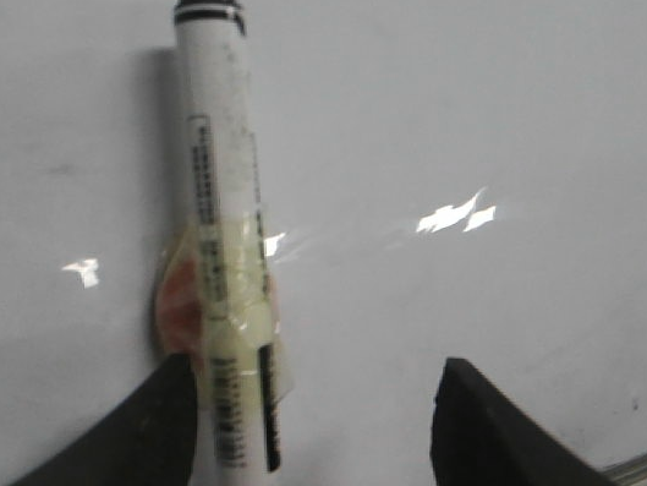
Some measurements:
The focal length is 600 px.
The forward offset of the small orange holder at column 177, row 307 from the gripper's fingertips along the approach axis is 1.8 centimetres.
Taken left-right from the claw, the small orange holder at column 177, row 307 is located 3.0 centimetres to the left.
